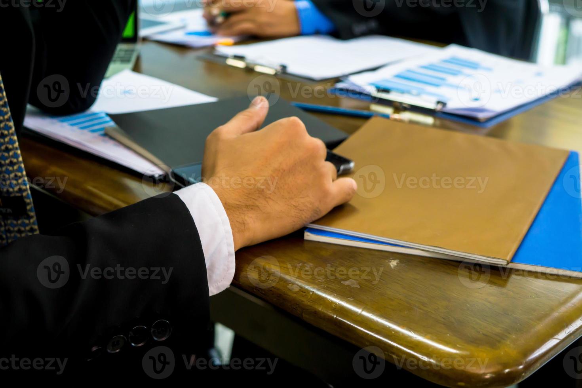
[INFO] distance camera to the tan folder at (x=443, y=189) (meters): 0.822
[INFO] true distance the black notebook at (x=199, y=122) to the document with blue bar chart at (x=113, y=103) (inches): 5.9
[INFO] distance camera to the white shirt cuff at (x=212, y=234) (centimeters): 74.8
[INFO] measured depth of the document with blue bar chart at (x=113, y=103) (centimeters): 102.9
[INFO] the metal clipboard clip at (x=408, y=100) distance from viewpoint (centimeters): 107.2
